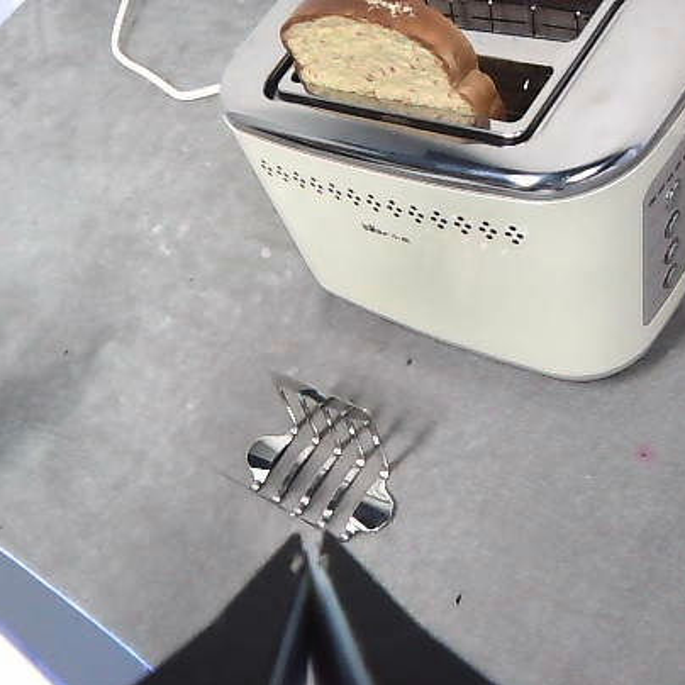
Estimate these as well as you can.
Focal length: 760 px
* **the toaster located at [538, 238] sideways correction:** Right by 10.2 cm.
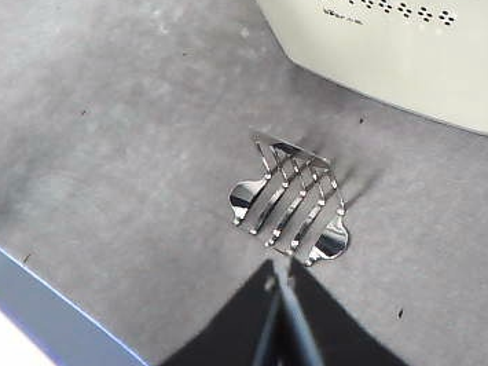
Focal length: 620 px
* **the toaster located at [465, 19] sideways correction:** Right by 10.2 cm.
